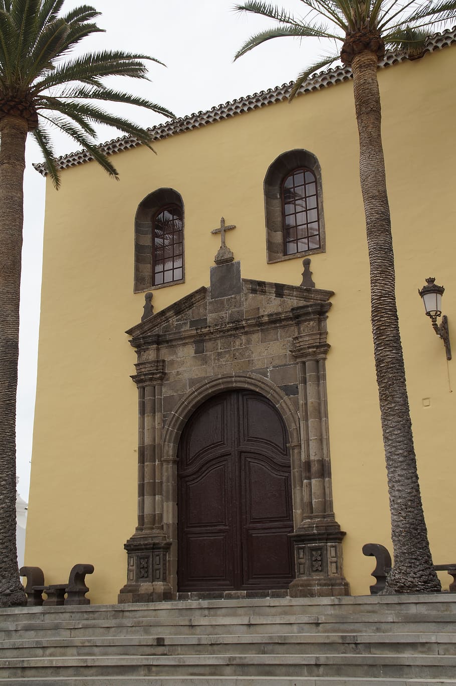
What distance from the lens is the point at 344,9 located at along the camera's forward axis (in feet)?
38.3

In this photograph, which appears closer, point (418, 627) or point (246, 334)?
point (418, 627)

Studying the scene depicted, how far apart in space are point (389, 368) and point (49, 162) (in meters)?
7.39

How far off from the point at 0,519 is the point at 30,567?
207 centimetres

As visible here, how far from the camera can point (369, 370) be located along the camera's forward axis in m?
12.2

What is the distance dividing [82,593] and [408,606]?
20.0ft

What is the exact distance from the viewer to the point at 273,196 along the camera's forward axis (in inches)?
551

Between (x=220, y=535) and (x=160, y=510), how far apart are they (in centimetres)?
102

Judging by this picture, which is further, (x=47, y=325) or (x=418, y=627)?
(x=47, y=325)

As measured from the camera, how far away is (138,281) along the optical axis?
14.9 metres

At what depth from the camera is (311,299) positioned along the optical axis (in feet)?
42.1

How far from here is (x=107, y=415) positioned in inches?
560

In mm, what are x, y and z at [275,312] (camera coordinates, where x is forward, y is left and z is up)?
(13062, -711, 459)

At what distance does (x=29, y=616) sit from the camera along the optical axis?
10.7 m

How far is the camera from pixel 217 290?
45.2 feet

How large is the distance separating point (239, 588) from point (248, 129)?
23.9 feet

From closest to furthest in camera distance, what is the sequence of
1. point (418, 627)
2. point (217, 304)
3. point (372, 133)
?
point (418, 627)
point (372, 133)
point (217, 304)

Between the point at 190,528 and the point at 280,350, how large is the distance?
9.95 ft

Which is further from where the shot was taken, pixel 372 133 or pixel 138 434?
pixel 138 434

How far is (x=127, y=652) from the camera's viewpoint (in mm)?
8969

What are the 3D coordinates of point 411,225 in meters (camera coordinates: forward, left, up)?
(12.41, -2.61, 1.67)

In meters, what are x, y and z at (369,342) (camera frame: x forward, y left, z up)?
(12.29, -1.99, 0.01)

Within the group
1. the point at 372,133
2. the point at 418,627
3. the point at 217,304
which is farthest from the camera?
the point at 217,304
